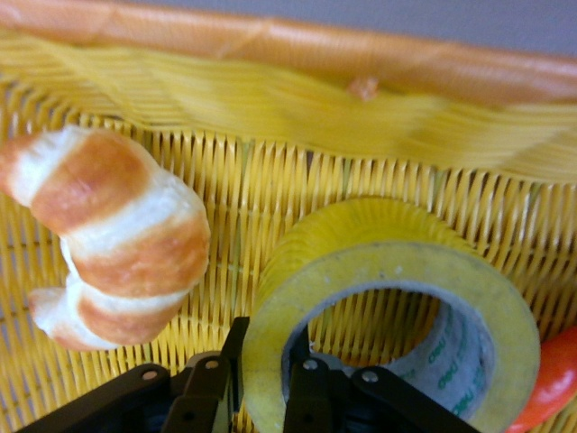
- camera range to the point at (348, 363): 19.1 centimetres
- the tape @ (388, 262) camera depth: 11.2 centimetres
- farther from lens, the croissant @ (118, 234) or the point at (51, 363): The point at (51, 363)
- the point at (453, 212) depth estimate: 16.1 centimetres
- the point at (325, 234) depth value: 13.2 centimetres
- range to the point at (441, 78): 9.2 centimetres
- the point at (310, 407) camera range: 9.0 centimetres
